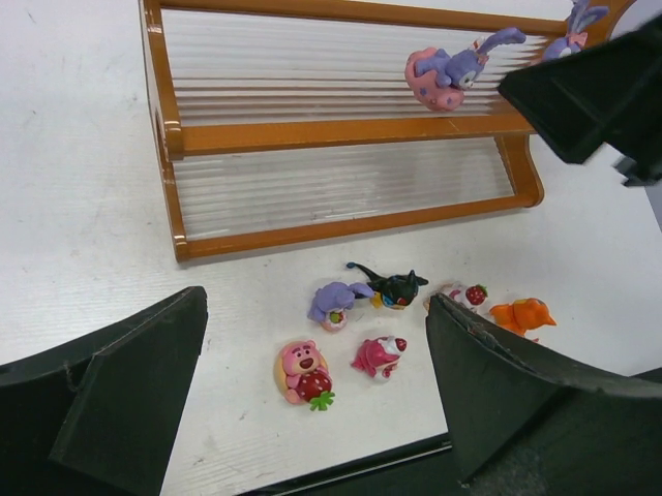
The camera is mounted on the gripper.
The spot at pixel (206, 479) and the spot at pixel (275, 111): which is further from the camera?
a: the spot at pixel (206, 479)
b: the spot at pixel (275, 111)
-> b
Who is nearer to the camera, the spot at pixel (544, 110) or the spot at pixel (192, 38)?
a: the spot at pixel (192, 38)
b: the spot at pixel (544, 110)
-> b
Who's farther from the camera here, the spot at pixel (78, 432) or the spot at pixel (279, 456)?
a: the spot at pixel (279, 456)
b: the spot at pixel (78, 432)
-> a
